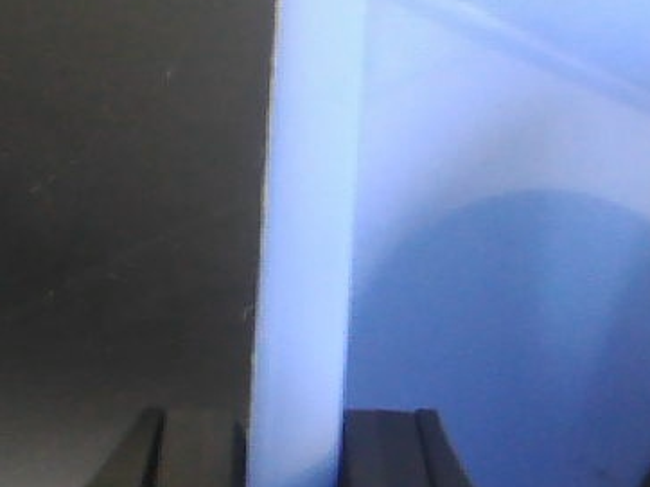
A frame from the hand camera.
### Depth to the spot at [523, 374], please.
(1) 17.9 centimeters (2) 39.0 centimeters
(1)

### Depth to the spot at [482, 85], please.
(1) 6.6 centimeters (2) 17.1 centimeters (3) 10.6 centimeters (4) 27.5 centimeters
(2)

### Depth to the spot at [539, 480], please.
(1) 26.7 centimeters (2) 18.4 centimeters (3) 56.4 centimeters (4) 38.8 centimeters
(2)

### Depth to the spot at [266, 103], please.
(1) 39.4 centimeters (2) 76.5 centimeters (3) 148.4 centimeters
(1)

### Depth to the spot at [124, 157], please.
(1) 8.6 centimeters (2) 72.2 centimeters (3) 17.5 centimeters (4) 35.6 centimeters
(4)

### Depth to the spot at [537, 482], please.
(1) 55.8 centimeters (2) 18.4 centimeters (3) 10.6 centimeters (4) 32.0 centimeters
(2)

### Find the distance between the spot at [20, 345] and the camera.
(1) 64.7 centimeters (2) 32.4 centimeters (3) 129.4 centimeters (4) 258.7 centimeters
(2)

### Give me the direct distance from the spot at [20, 345] to the spot at [124, 157].
(1) 8.5 centimeters (2) 4.3 centimeters
(1)

